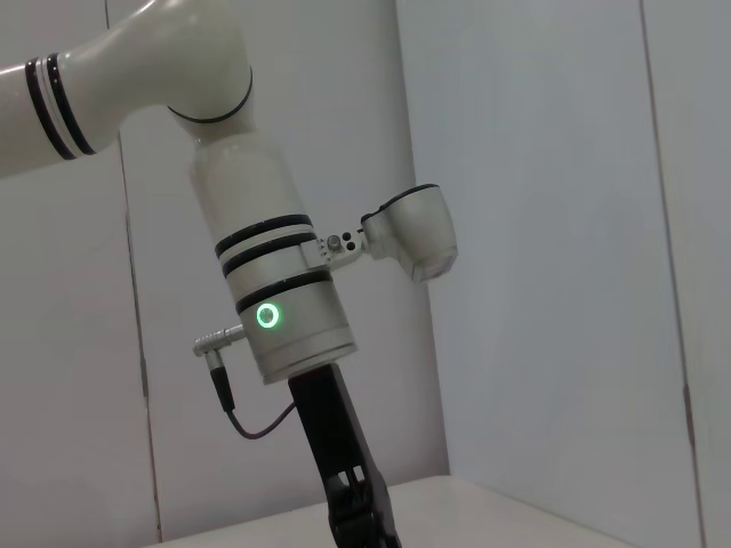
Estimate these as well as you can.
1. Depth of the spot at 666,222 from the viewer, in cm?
53.2 centimetres.
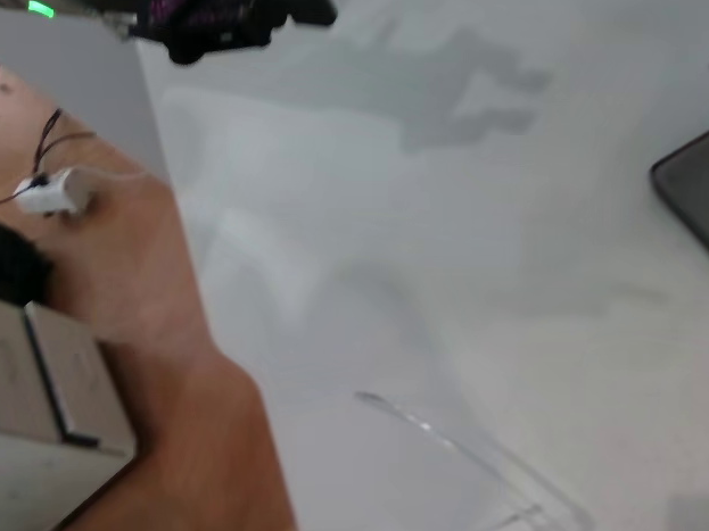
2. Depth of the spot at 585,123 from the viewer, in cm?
41.5 centimetres.
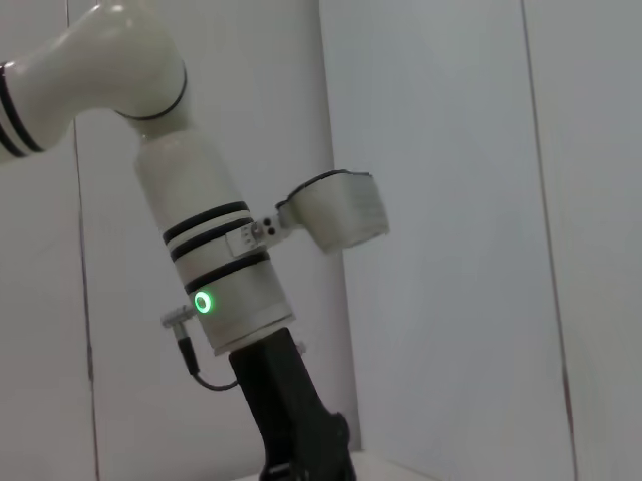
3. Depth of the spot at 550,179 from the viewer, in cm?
53.9 centimetres.
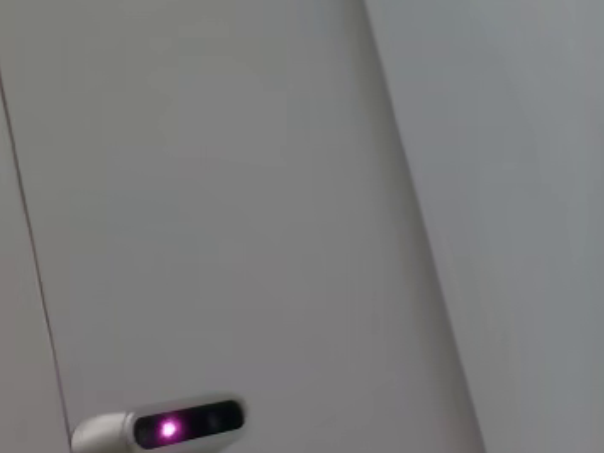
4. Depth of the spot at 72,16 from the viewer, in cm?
93.5 centimetres.
